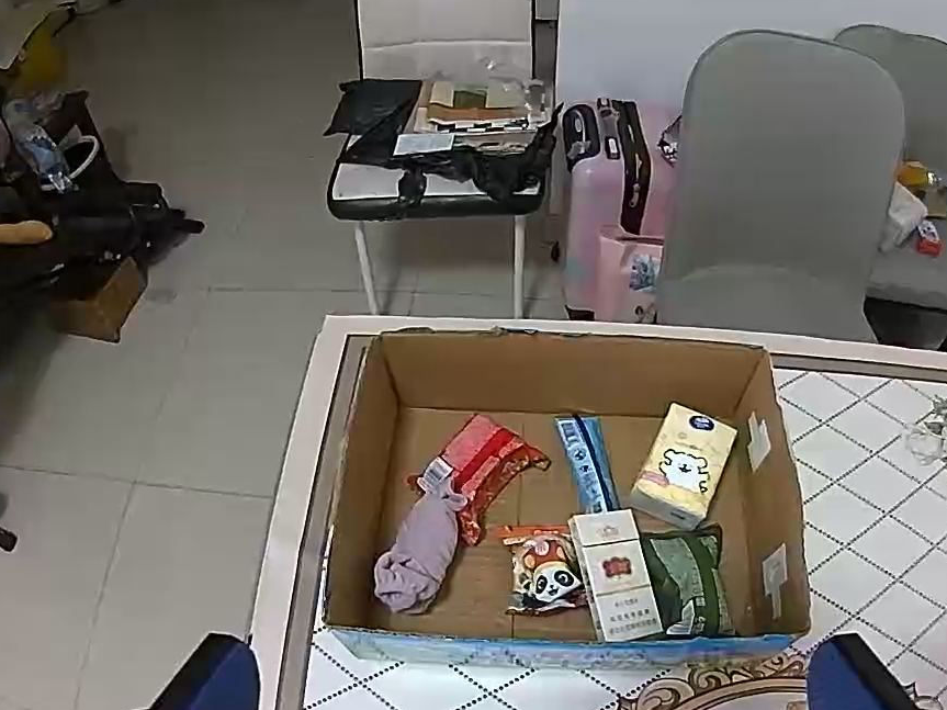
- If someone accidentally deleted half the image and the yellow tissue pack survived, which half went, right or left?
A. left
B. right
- A
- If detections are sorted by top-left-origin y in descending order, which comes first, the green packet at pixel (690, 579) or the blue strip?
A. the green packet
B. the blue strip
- A
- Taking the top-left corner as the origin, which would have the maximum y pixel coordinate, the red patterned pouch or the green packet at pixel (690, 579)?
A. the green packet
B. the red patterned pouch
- A
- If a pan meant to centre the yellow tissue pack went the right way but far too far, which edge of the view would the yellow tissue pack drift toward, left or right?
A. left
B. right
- A
